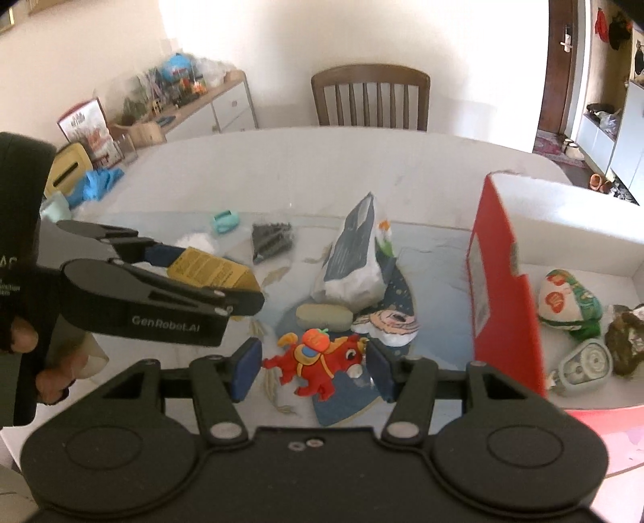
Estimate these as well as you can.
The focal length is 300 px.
**Which is nearer to us in this shot, the beige pouch at (322, 317) or the red toy horse at (317, 360)?**
the red toy horse

**Can you tell if point (363, 112) is closer to the camera than point (356, 283)? (yes/no)**
no

**depth from camera for point (234, 272)
Measure in millimetres.**
207 mm

**Answer this for the image: point (170, 361) closer to the camera than point (212, 149)? (yes/no)**
yes

